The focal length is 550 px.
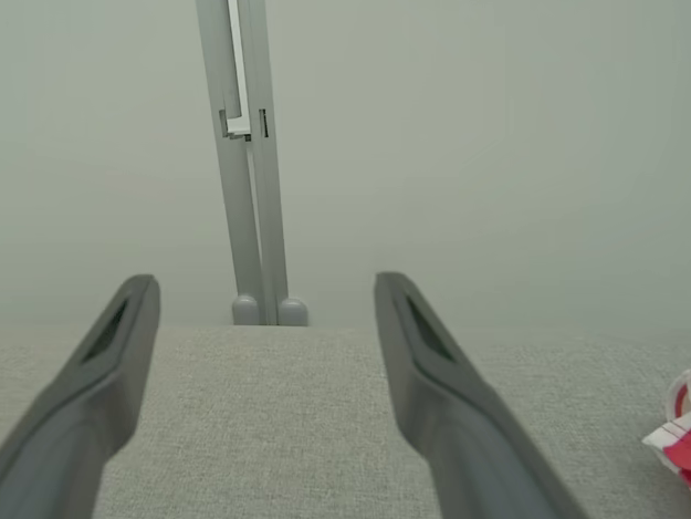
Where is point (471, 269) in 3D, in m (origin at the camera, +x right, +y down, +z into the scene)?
(0.157, 0.012, 0.739)

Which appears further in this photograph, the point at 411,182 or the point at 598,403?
the point at 411,182

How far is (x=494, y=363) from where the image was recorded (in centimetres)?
40.2

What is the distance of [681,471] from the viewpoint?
27.3 cm

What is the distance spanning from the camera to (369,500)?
282mm

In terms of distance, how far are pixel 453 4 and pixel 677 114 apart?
0.891ft

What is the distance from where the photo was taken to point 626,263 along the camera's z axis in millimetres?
727

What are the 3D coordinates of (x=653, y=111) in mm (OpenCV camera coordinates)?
(333, -163, 655)

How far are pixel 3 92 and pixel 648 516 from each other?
2.626 feet

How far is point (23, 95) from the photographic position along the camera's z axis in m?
0.673

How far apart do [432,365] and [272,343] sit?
0.359 metres

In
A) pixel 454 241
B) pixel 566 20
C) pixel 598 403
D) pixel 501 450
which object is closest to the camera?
pixel 501 450

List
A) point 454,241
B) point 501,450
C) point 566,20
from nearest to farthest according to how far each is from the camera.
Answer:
point 501,450 → point 566,20 → point 454,241

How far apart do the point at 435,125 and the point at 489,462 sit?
2.060 feet

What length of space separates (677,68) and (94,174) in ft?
2.322

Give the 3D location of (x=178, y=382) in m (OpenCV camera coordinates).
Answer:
(-0.118, 0.088, 0.377)

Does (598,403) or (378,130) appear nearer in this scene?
(598,403)

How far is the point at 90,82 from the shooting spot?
66.5cm

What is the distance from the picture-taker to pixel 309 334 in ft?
1.480

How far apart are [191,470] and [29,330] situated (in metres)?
0.272

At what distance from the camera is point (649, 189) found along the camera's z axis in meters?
0.691

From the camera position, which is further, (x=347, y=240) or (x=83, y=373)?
(x=347, y=240)

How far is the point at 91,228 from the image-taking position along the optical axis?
2.454 ft
